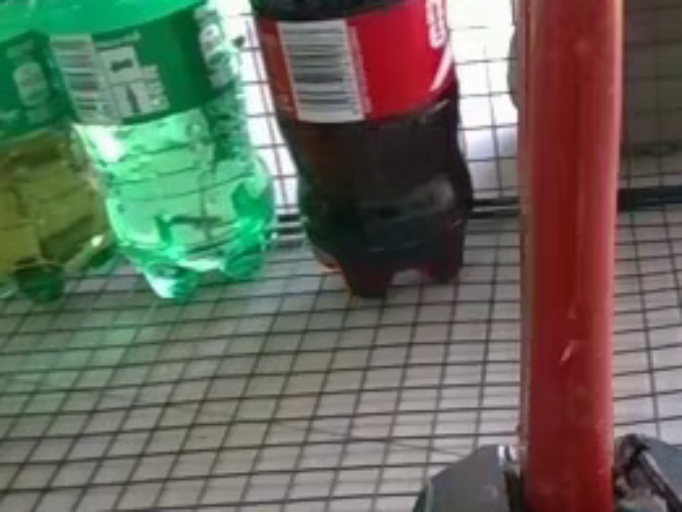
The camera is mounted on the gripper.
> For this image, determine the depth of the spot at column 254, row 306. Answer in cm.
About 36.2 cm
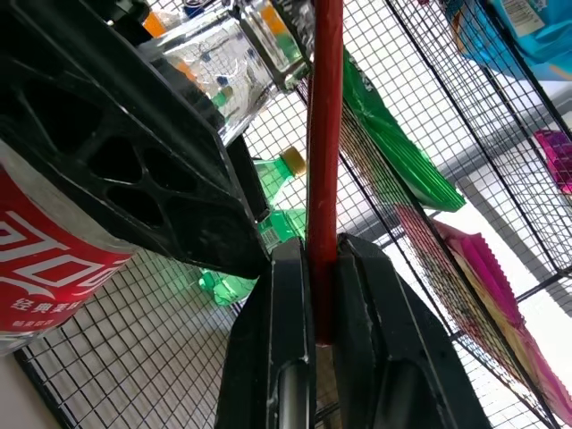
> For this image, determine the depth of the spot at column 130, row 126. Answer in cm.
About 5.8 cm
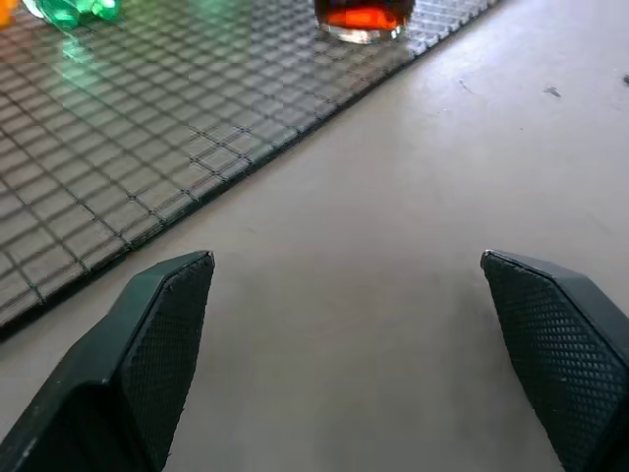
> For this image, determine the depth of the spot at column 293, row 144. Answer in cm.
About 14.4 cm
